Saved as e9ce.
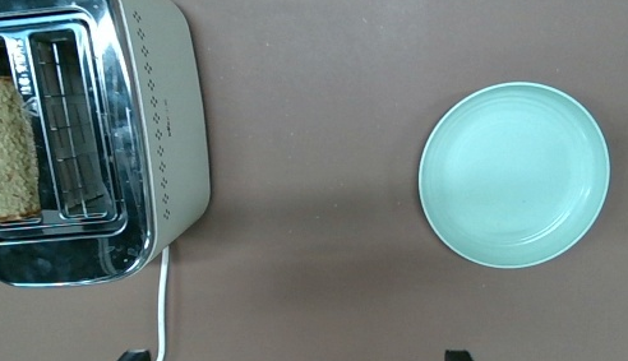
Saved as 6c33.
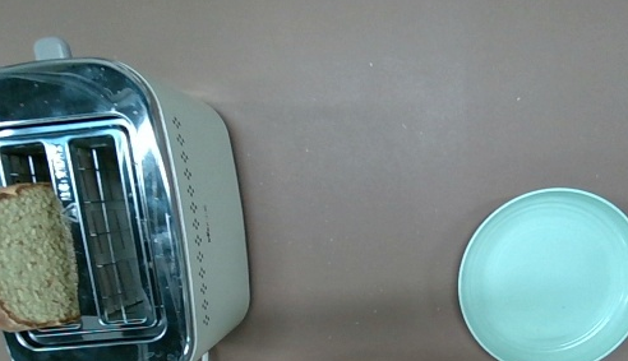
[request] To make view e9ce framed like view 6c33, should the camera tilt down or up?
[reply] up
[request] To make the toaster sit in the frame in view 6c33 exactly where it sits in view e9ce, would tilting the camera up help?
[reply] no
